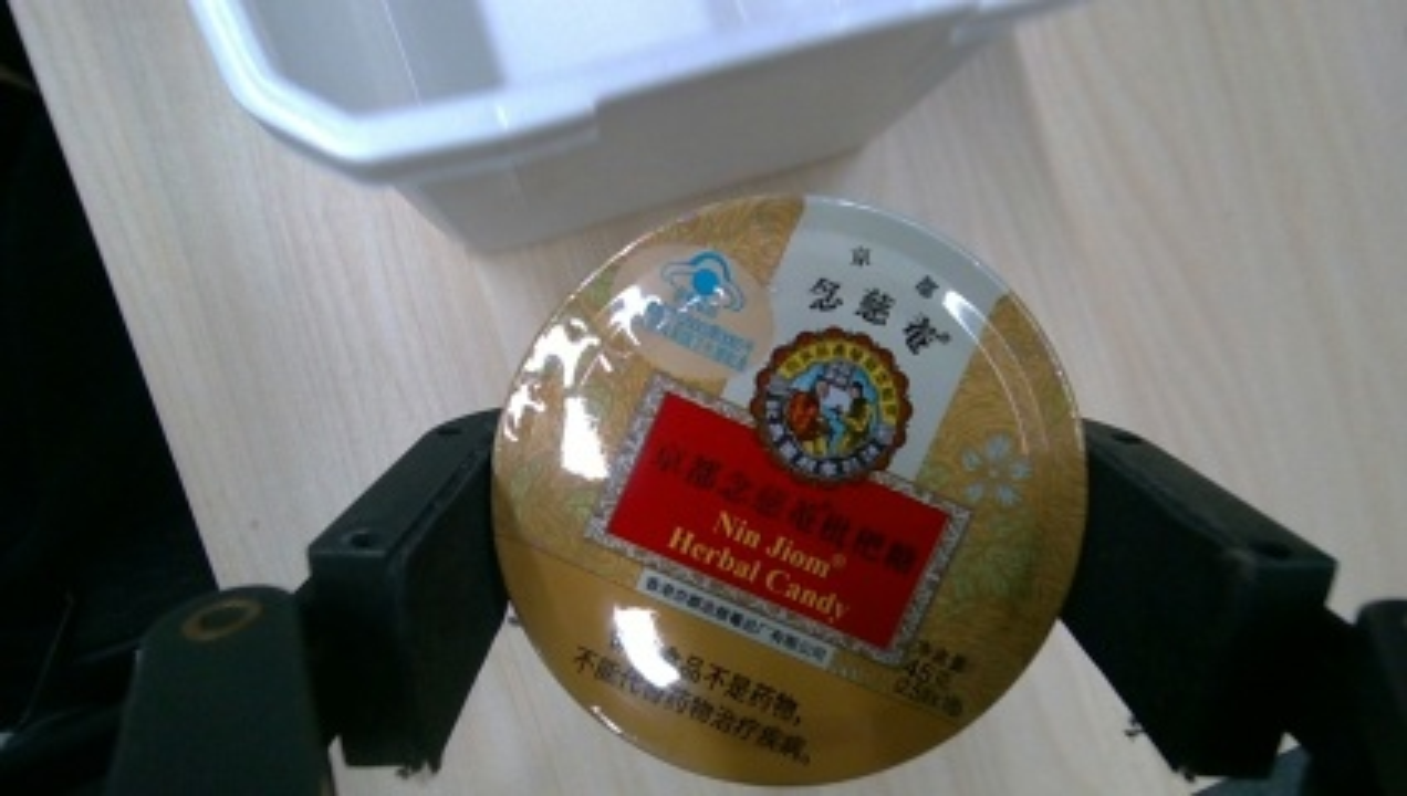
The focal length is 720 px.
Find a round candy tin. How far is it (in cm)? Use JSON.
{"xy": [788, 452], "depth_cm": 7.9}
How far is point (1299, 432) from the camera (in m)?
0.29
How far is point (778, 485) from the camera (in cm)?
7.9
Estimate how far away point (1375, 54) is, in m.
0.29
